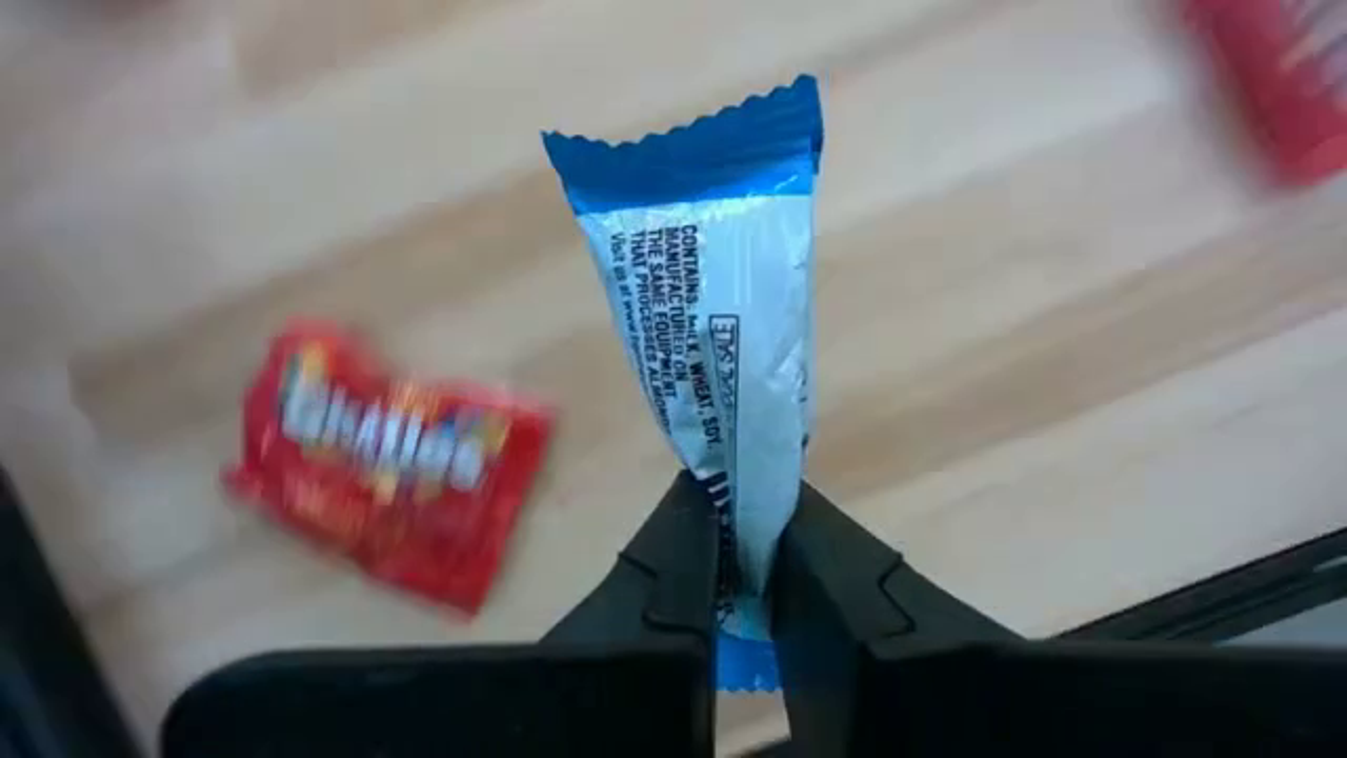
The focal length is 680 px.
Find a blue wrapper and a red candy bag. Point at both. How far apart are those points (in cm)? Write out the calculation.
Blue wrapper: pixel (689, 198), depth ≈ 8.0 cm
Red candy bag: pixel (390, 462), depth ≈ 18.9 cm
Gap in the image plane ≈ 9.2 cm
Depth gap = 18.9 - 8.0 = 10.9 cm
Straight-line distance = √(gap in the image plane² + depth gap²) = √(9.2² + 10.9²) = 14.3 cm
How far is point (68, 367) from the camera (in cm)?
19.8
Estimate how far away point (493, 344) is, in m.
0.198
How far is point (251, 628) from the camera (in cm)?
20.7
